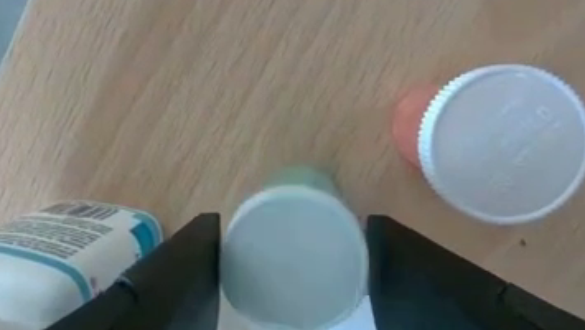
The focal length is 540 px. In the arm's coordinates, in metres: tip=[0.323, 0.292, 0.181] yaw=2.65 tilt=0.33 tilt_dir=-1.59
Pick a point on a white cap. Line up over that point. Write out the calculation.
White cap: at (294, 258)
Spot straight below the gripper: (303, 241)
Gap right in the image ≈ 0.000 m
Gap up in the image ≈ 0.001 m
Image right, in the arm's axes = (cos(yaw), sin(yaw)) = (cos(2.65), sin(2.65)) = (-0.882, 0.472)
Image up, in the arm's axes = (-sin(yaw), cos(yaw)) = (-0.472, -0.882)
Move = gap right × image right + gap up × image up = 0.000 × (-0.882, 0.472) + 0.001 × (-0.472, -0.882) = (0.000, -0.001) m
New position = tip + move = (0.323, 0.292) + (0.000, -0.001) = (0.323, 0.291) m
Length of the move = √(0.000² + (-0.001)²) = 0.001 m
Lined up to begin with (within 0.02 m)? 0.001 < 0.02, so yes
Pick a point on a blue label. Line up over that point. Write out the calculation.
Blue label: at (37, 258)
Spot straight below the gripper: (303, 241)
Gap right in the image ≈ -0.052 m
Gap up in the image ≈ -0.002 m
Image right, in the arm's axes = (cos(yaw), sin(yaw)) = (cos(2.65), sin(2.65)) = (-0.882, 0.472)
Image up, in the arm's axes = (-sin(yaw), cos(yaw)) = (-0.472, -0.882)
Move = gap right × image right + gap up × image up = -0.052 × (-0.882, 0.472) + (-0.002) × (-0.472, -0.882) = (0.047, -0.023) m
New position = tip + move = (0.323, 0.292) + (0.047, -0.023) = (0.370, 0.269) m
Length of the move = √(0.047² + (-0.023)²) = 0.052 m
Lined up to begin with (within 0.02 m)? 0.052 ≥ 0.02, so no
